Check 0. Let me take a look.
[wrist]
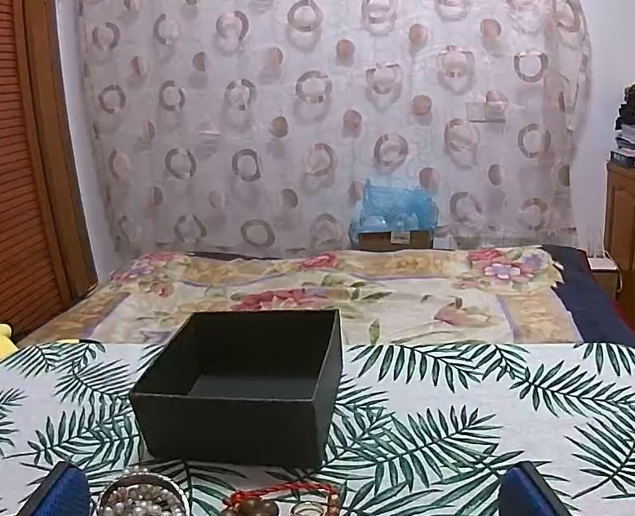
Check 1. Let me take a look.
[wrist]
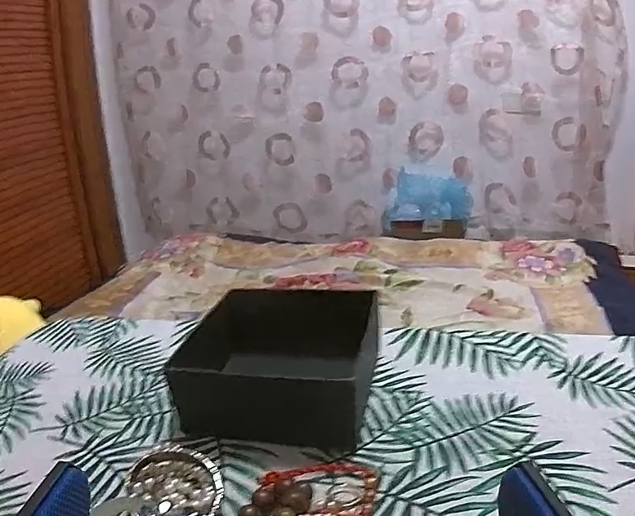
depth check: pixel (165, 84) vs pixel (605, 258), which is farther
pixel (165, 84)
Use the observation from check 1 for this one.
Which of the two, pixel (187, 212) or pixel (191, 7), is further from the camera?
pixel (187, 212)
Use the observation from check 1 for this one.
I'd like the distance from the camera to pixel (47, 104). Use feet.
4.0 feet
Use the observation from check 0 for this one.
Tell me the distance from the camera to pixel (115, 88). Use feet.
7.1 feet
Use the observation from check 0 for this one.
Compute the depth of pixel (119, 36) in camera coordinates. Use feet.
6.9 feet
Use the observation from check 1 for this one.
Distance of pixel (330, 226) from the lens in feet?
7.5 feet
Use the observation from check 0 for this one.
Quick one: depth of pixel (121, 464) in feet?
1.1 feet
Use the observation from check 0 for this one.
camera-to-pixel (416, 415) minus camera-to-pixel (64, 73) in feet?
-5.9 feet
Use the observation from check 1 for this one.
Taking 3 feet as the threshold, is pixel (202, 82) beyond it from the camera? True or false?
true
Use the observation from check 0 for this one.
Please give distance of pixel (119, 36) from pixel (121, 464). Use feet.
7.5 feet
